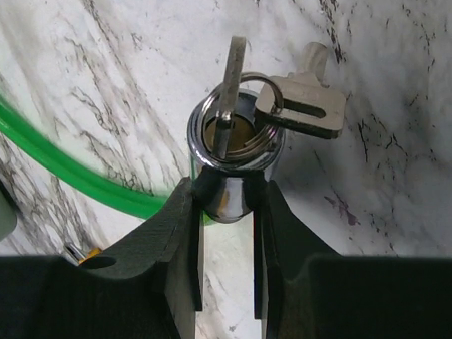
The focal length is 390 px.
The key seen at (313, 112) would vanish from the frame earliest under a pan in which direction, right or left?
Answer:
left
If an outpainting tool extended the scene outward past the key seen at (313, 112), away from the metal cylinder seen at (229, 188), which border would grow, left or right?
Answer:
right
